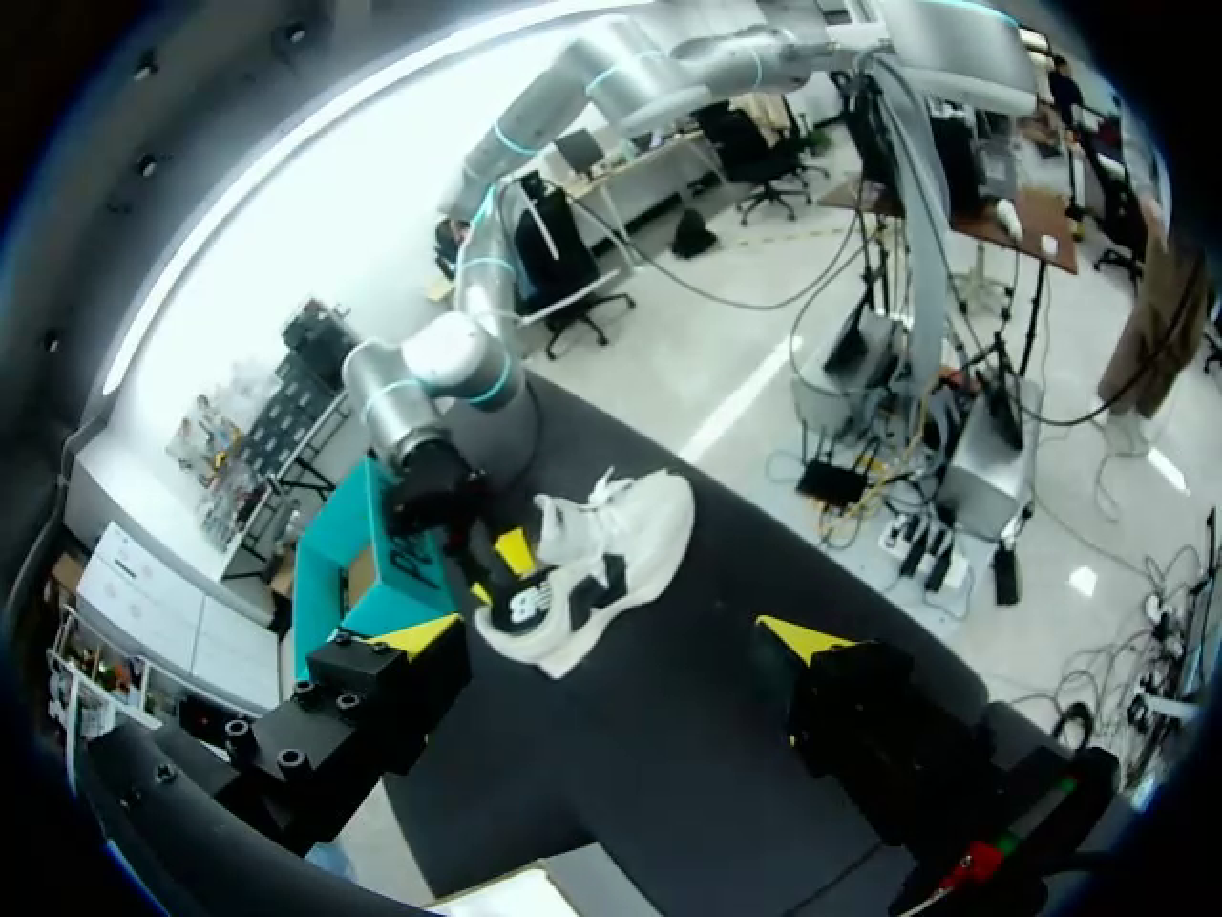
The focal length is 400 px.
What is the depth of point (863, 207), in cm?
78.6
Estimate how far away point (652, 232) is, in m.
3.318
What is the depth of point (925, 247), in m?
0.556
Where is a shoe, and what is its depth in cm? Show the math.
Position in the image: (634, 533)
Edges: (544, 536), (647, 601)
Size in pixels = sqrt((647 - 544)**2 + (601 - 536)**2) = 122 px
Physical size ~ 13.7 cm
Depth = focal length * physical size / size in pixels = 400 * 13.7 / 122 = 44.9 cm
